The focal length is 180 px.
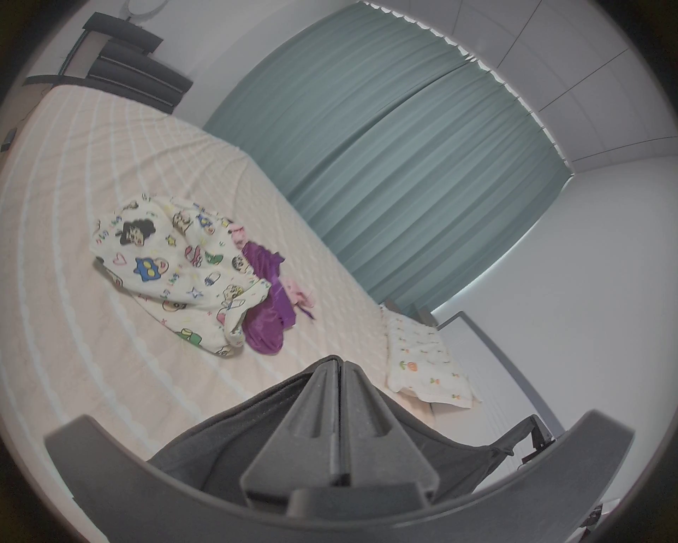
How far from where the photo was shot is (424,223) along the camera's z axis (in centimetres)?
139.3

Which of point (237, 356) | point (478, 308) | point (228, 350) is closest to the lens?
point (228, 350)

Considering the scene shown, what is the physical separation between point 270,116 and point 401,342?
222.1 centimetres

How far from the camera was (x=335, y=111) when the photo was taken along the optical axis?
4.315 ft

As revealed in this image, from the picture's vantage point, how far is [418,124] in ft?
3.987

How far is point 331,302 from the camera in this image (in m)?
0.731

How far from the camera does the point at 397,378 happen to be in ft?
2.021

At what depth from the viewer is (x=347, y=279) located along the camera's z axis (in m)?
1.114

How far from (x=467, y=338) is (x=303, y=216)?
1534 mm

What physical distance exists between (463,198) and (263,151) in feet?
6.112

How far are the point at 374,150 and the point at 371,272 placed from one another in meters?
1.033

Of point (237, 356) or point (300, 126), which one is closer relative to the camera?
point (237, 356)

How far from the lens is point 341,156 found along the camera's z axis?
4.578 feet

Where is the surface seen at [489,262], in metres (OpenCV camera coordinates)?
(1.318, -0.078, 1.318)

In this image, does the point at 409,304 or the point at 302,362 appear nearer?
the point at 302,362

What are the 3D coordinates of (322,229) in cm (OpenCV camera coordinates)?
(-13.9, -36.3, 156.5)

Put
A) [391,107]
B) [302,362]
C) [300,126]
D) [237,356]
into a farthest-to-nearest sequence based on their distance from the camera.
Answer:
1. [300,126]
2. [391,107]
3. [302,362]
4. [237,356]

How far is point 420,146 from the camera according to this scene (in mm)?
1258

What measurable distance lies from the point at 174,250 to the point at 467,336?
51.60 inches

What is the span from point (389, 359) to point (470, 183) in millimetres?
1515

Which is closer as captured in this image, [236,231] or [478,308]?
[236,231]

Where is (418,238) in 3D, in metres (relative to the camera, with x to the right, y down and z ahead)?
(0.661, -0.273, 1.428)

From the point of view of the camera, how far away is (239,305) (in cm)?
26.2
